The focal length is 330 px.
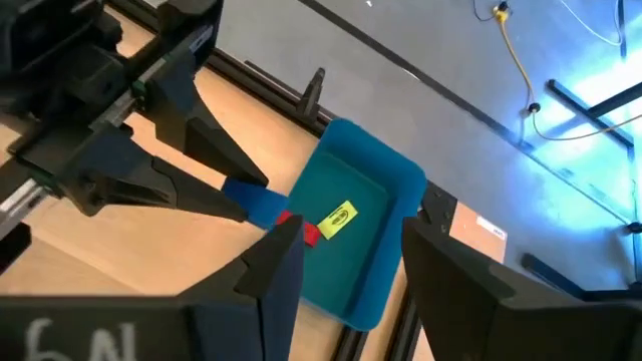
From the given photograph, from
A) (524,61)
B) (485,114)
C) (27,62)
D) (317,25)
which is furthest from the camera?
(524,61)

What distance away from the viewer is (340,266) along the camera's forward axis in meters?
0.361

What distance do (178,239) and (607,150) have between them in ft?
9.334

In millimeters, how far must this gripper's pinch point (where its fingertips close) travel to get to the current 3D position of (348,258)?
268

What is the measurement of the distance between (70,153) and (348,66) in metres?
1.639

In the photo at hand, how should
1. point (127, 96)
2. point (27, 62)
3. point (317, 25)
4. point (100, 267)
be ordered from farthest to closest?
1. point (317, 25)
2. point (100, 267)
3. point (127, 96)
4. point (27, 62)

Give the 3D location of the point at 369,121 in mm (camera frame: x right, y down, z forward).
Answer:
(239, -276, 1566)

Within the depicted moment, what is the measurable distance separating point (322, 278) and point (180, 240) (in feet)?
0.492

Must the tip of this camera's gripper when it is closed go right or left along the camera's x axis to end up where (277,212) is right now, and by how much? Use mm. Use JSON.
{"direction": "left", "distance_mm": 33}

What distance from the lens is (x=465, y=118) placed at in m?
1.821

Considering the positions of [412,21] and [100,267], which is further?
[412,21]

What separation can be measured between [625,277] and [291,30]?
2270 millimetres

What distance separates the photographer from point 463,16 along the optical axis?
2.182 metres

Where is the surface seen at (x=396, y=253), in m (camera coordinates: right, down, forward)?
(0.076, 0.073, 0.322)

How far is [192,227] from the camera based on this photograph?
0.321 metres

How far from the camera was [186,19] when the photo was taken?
0.175 m

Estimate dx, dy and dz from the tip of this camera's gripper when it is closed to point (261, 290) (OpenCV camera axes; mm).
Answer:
(-22, 3, -45)

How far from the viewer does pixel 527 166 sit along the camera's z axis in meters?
1.856

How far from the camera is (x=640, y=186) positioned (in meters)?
2.178

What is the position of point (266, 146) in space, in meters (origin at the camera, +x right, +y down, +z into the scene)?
(-0.062, -0.038, 0.379)

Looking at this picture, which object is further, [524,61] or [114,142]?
[524,61]

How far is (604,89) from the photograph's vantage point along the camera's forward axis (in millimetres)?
2483

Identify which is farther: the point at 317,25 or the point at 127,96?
the point at 317,25

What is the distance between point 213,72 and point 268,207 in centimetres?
28.0

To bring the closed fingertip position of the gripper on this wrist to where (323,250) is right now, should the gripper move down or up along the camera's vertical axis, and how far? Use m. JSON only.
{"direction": "down", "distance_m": 0.060}

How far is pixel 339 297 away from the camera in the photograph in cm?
34.8

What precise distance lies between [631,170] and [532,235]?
1.226m
